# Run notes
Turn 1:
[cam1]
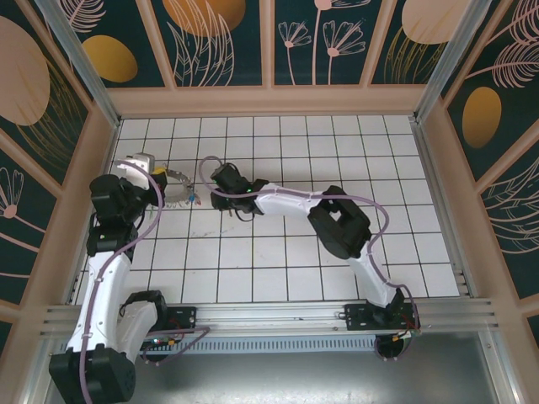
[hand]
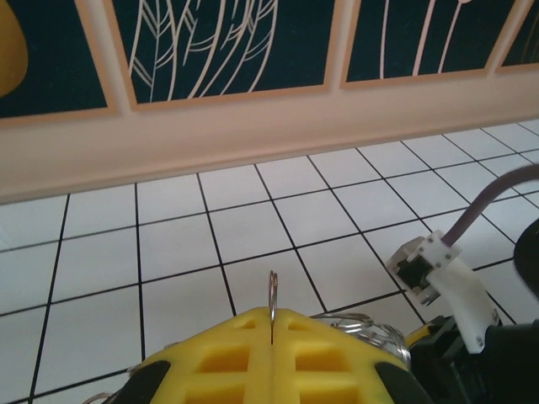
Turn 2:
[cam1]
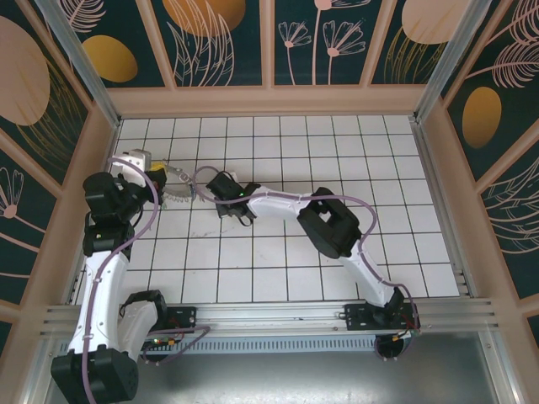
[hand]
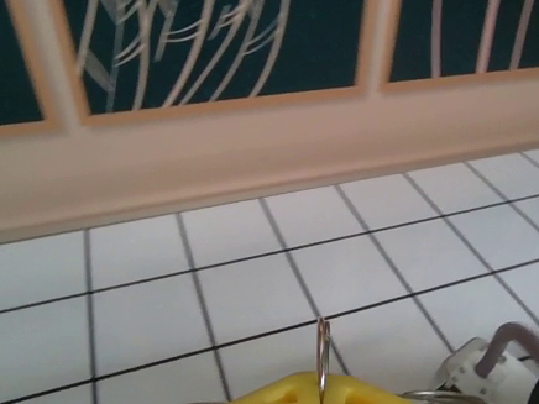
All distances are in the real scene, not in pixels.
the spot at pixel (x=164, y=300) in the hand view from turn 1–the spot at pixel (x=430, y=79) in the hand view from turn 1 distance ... 611 mm
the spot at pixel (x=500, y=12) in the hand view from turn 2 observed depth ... 600 mm
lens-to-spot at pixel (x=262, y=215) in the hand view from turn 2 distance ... 578 mm
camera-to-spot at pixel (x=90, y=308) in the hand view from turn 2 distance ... 469 mm
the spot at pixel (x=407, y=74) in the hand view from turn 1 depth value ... 612 mm
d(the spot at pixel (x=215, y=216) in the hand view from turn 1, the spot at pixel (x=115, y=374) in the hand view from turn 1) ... 235 mm
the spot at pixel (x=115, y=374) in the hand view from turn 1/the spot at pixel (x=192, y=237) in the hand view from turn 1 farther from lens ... the spot at pixel (x=192, y=237) in the hand view from turn 1
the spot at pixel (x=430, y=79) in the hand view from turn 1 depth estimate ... 635 mm
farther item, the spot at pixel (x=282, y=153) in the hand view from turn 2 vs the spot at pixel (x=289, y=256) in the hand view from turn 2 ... the spot at pixel (x=282, y=153) in the hand view from turn 2
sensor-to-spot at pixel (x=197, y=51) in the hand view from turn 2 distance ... 525 mm
